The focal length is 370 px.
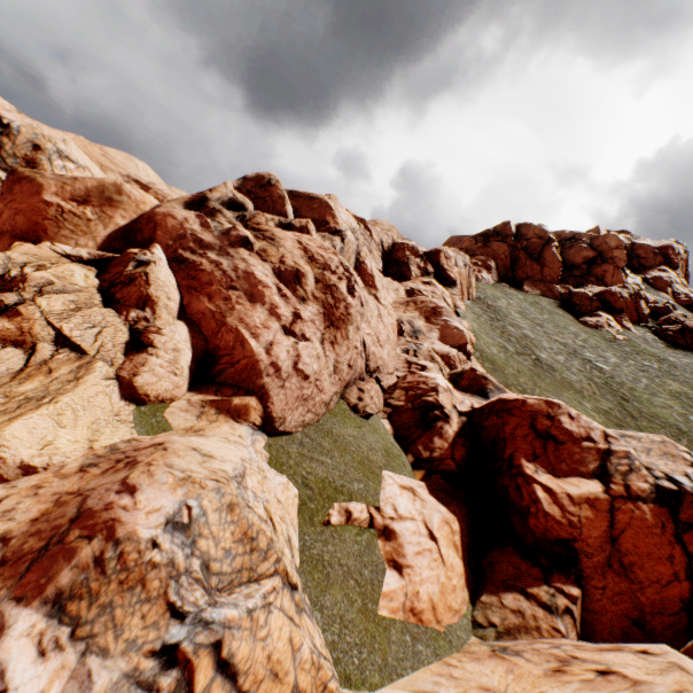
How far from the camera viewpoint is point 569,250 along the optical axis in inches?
2619

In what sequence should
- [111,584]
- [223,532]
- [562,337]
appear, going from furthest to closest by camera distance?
[562,337] → [223,532] → [111,584]

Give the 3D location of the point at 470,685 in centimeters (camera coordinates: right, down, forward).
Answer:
(234, 638, 708)

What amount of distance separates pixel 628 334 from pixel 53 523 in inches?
2412

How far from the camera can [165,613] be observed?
13.7ft

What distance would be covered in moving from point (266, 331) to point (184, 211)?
564cm

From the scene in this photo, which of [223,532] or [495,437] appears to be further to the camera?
[495,437]

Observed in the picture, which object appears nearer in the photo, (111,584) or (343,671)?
(111,584)

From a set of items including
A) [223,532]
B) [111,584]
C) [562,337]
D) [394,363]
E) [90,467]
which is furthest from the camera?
[562,337]

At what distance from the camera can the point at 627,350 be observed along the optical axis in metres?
45.1

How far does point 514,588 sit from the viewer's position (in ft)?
32.2

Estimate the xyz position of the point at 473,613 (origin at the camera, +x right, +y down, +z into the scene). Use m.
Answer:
(3.18, 6.68, 9.39)

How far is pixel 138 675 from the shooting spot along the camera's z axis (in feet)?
12.5

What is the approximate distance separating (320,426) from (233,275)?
17.9ft

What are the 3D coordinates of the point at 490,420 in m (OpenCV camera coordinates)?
(5.12, 2.62, 13.19)

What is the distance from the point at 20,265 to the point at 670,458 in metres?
20.1

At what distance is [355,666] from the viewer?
6979 mm

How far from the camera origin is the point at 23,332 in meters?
8.01

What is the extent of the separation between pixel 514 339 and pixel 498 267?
2274 cm

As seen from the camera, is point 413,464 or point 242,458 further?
point 413,464

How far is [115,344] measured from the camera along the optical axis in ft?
30.1

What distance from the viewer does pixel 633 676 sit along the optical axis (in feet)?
21.1

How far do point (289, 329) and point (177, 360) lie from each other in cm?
337
